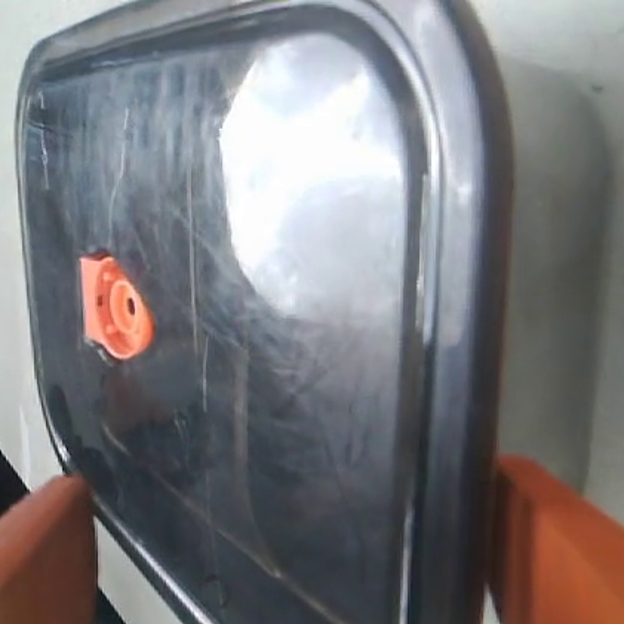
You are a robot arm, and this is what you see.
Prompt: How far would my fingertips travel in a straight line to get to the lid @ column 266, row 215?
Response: Roughly 60 mm

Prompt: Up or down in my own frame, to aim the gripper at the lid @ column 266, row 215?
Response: Up

